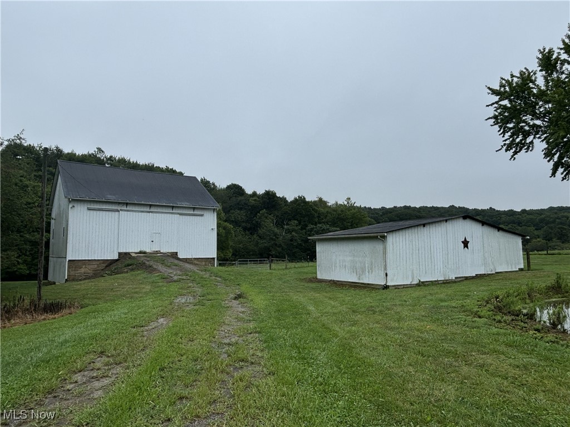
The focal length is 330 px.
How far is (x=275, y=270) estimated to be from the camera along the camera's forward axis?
22.3m

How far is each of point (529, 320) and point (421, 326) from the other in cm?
228

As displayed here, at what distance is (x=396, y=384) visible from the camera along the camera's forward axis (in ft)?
11.6

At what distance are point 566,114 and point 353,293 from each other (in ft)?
27.3

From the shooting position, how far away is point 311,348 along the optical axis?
4.74 m

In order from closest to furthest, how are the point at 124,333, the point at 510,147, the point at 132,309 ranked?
the point at 124,333
the point at 132,309
the point at 510,147

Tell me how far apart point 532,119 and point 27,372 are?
58.7ft

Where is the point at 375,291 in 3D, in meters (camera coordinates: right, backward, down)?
(3.31, -11.95, 2.86)

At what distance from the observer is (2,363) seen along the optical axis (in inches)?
164

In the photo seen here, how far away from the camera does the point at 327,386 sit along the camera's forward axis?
11.4 ft

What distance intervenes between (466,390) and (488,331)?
2839mm

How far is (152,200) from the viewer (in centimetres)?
2208

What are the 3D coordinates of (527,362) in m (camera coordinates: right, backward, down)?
(3.13, -4.21, 1.93)

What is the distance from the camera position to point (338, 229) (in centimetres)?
5256

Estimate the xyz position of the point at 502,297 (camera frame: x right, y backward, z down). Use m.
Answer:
(5.58, -8.35, 2.14)

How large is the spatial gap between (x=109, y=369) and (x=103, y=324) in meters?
2.43

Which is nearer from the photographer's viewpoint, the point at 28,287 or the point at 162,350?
the point at 162,350

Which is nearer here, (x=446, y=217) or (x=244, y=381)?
(x=244, y=381)

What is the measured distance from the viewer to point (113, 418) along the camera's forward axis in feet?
9.24

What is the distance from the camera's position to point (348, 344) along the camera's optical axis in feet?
16.4

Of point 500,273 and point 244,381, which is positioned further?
point 500,273

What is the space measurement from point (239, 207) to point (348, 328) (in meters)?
57.8

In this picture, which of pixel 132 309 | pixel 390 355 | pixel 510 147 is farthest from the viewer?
pixel 510 147
